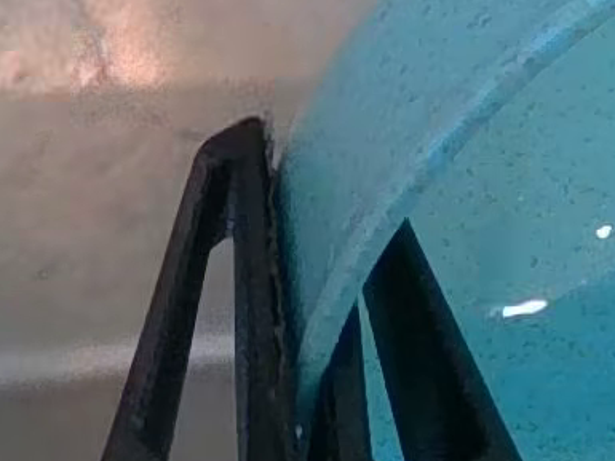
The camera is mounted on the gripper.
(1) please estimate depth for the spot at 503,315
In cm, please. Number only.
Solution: 18.1
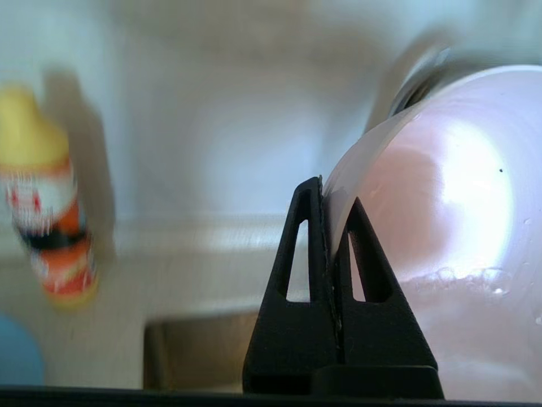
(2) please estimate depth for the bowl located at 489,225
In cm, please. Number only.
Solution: 18.4
